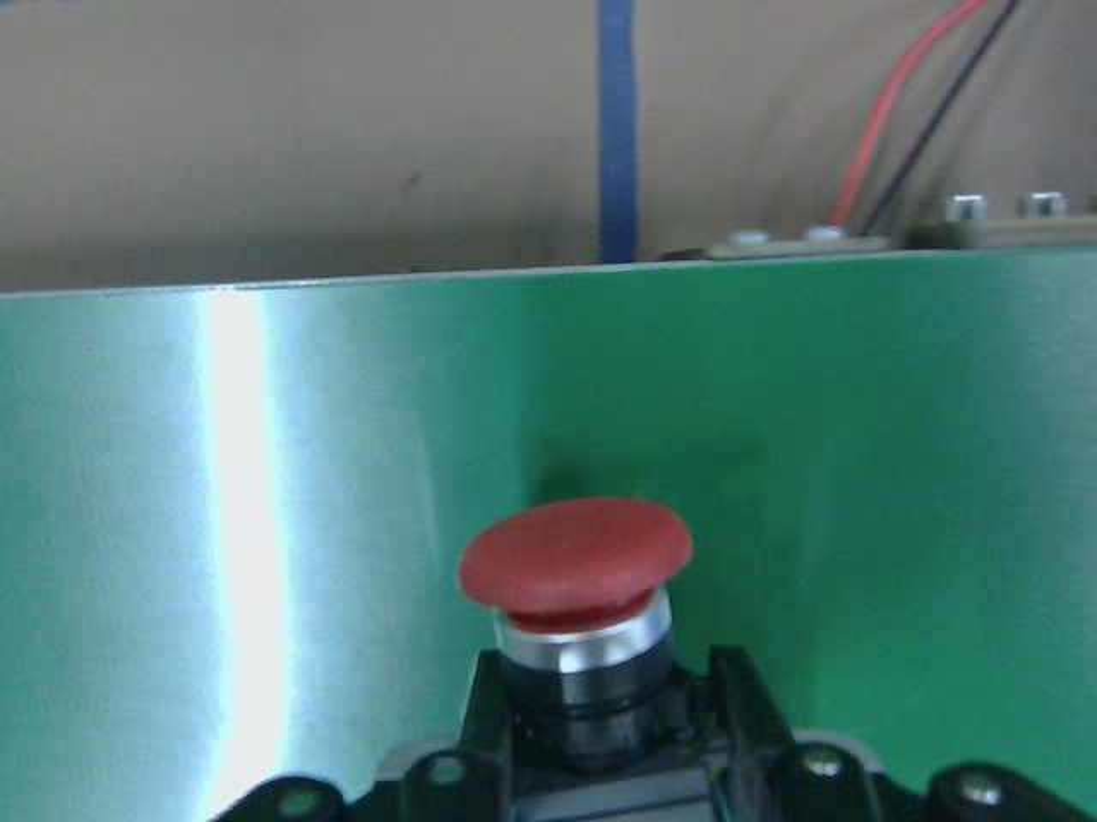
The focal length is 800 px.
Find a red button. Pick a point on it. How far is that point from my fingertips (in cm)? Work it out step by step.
Where the fingertips would meet: pixel (610, 697), depth ≈ 16.0 cm
Red button: pixel (569, 565), depth ≈ 13.3 cm
Ahead = object depth - fingertip depth = 13.3 - 16.0 = -2.7 cm
Right of the fingertips ≈ -0.9 cm
Down from the fingertips ≈ -3.2 cm
Distance = √(ahead² + right² + down²) = √((-2.7)² + (-0.9)² + (-3.2)²) = 4.3 cm
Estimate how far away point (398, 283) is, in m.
0.15
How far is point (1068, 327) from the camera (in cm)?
15.0
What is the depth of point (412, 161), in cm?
21.8
